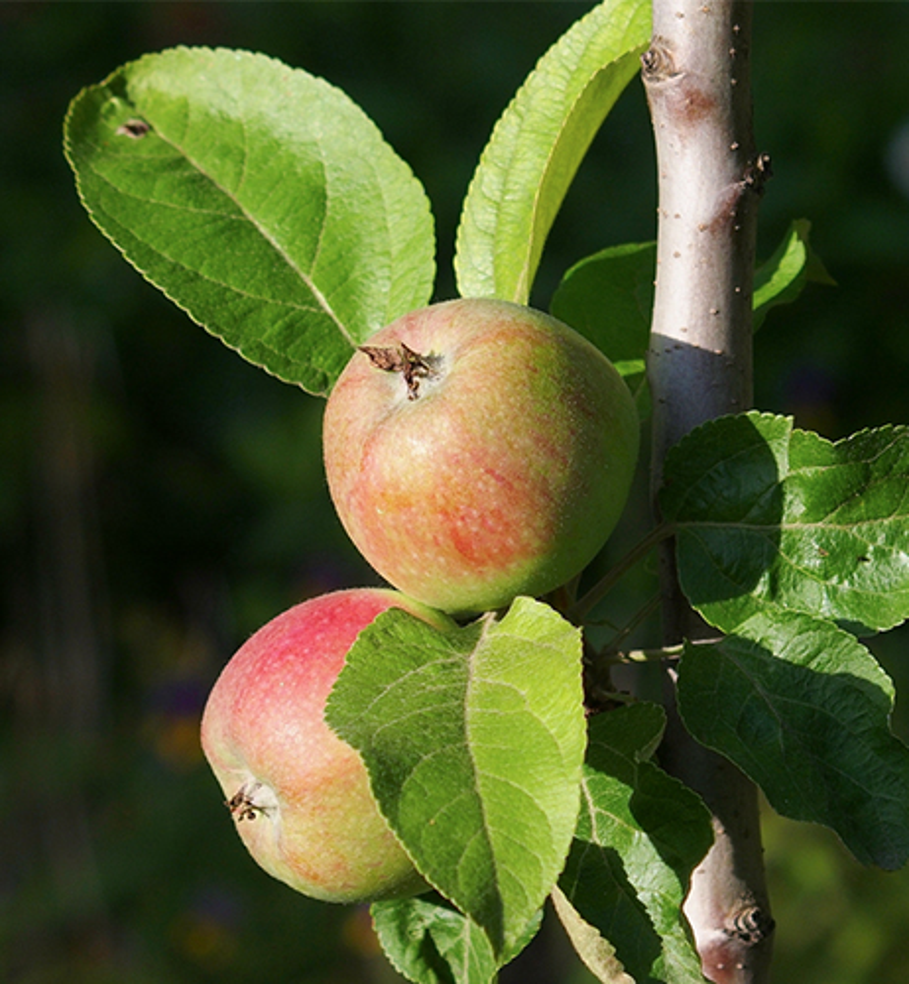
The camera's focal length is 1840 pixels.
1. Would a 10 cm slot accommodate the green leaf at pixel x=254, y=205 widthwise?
yep
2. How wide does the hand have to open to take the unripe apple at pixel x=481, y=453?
5.6 cm
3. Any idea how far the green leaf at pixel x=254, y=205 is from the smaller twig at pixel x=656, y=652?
13.2 cm
